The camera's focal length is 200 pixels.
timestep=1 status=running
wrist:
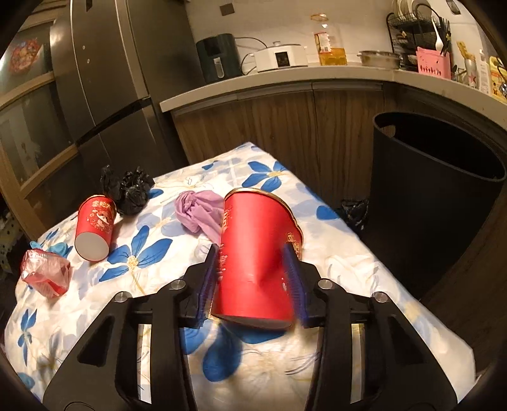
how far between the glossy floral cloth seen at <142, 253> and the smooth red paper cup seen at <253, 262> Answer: The 3D distance between the glossy floral cloth seen at <142, 253> and the smooth red paper cup seen at <253, 262> comes to 15.4 centimeters.
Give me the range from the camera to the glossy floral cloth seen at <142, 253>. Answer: The distance from the camera to the glossy floral cloth seen at <142, 253> is 19.1 centimeters.
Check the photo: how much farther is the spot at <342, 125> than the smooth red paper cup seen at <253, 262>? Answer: With the smooth red paper cup seen at <253, 262> set to zero depth, the spot at <342, 125> sits at 55.9 centimeters.
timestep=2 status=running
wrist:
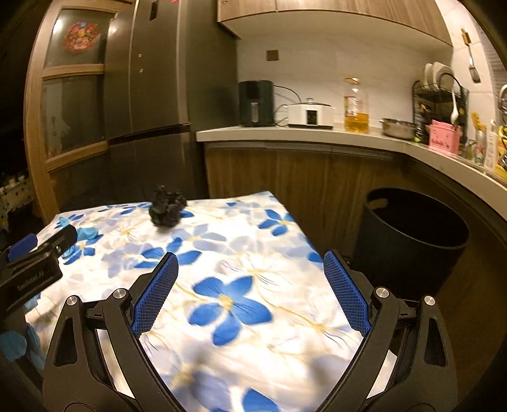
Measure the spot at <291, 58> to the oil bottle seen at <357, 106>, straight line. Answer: Measured in 3D, the distance from the spot at <291, 58> to the oil bottle seen at <357, 106> is 59.1 centimeters.
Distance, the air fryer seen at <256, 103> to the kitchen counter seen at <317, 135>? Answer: The Euclidean distance from the air fryer seen at <256, 103> to the kitchen counter seen at <317, 135> measures 48.4 centimeters.
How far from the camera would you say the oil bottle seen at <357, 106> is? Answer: The distance between the lens and the oil bottle seen at <357, 106> is 88.6 centimeters.
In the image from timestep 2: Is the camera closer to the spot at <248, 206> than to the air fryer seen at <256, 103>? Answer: yes
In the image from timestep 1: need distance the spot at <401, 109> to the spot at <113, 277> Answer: Measured in 3D, the distance from the spot at <401, 109> to the spot at <113, 277> is 93.1 centimeters.
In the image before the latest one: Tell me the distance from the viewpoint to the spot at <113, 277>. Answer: The distance from the camera to the spot at <113, 277> is 16.6 centimeters.
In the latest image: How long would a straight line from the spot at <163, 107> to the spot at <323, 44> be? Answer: The segment joining the spot at <163, 107> and the spot at <323, 44> has a length of 114.4 centimeters.
